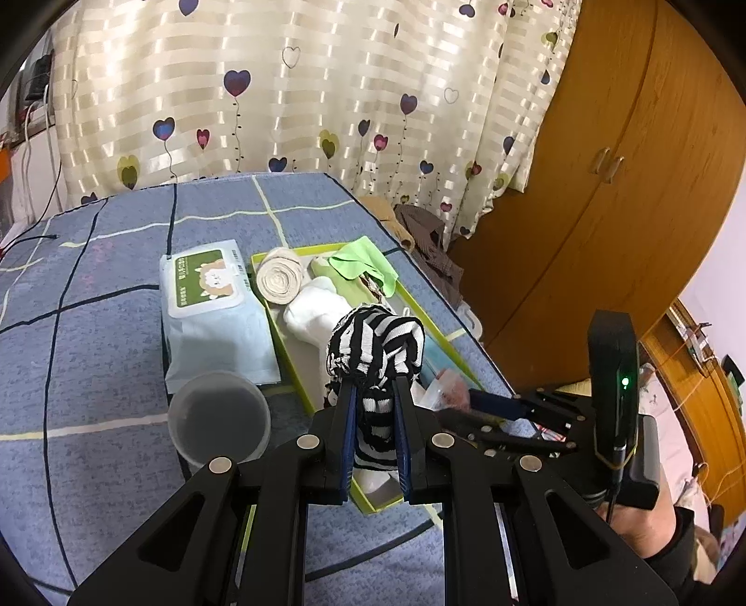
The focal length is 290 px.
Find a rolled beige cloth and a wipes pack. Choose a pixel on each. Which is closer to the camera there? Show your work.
Rolled beige cloth: pixel (280, 280), depth ≈ 26.0 cm
Wipes pack: pixel (210, 299), depth ≈ 19.4 cm
Depths: 19.4 < 26.0
Closer to the camera: wipes pack
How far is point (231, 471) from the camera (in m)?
0.063
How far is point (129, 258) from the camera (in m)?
0.280
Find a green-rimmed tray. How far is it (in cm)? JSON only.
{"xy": [299, 368], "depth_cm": 23.6}
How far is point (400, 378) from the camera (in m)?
0.118
